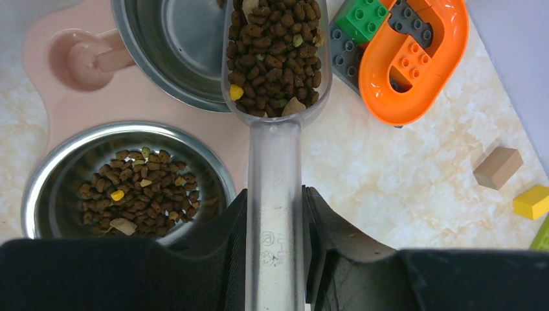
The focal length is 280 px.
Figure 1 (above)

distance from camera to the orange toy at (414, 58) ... 26.1 cm
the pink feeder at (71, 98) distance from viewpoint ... 16.7 cm
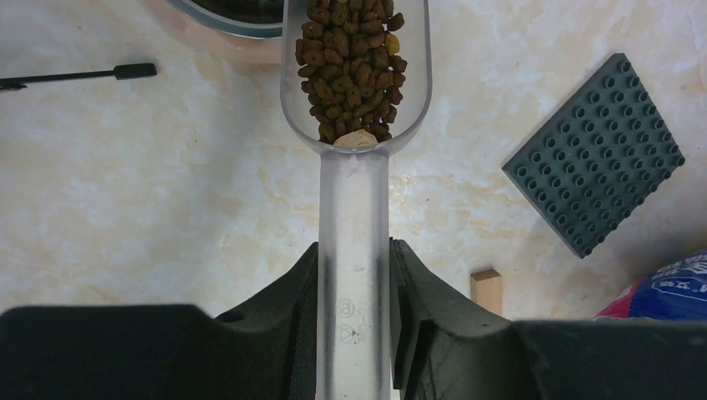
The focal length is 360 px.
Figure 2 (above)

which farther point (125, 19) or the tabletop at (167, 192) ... The tabletop at (167, 192)
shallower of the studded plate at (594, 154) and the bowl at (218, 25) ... The bowl
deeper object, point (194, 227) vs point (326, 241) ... Point (194, 227)
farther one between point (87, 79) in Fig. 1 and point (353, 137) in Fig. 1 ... Point (353, 137) in Fig. 1
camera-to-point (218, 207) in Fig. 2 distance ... 26.0 cm
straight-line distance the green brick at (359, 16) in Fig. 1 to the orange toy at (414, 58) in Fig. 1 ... 6.9 cm
